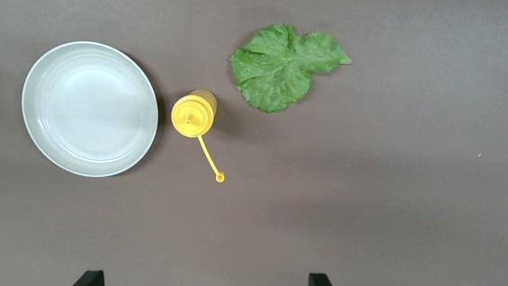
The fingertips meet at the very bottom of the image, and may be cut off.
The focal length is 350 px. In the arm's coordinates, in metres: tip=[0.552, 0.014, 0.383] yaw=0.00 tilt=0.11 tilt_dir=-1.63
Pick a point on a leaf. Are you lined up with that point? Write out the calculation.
Leaf: pixel (275, 67)
Spot straight below the gripper: (224, 137)
Offset right in the image: about 0.077 m
Offset up in the image: about 0.104 m
Image right, in the arm's axes = (cos(yaw), sin(yaw)) = (cos(0.00), sin(0.00)) = (1.000, 0.000)
Image up, in the arm's axes = (-sin(yaw), cos(yaw)) = (0.000, 1.000)
Move = offset right * image right + offset up * image up = 0.077 * (1.000, 0.000) + 0.104 * (0.000, 1.000) = (0.077, 0.104) m
Target = tip + move = (0.552, 0.014) + (0.077, 0.104) = (0.629, 0.118) m
Distance to move = sqrt(0.077^2 + 0.104^2) = 0.129 m
Lined up (within 0.02 m)? 0.129 >= 0.02, so no
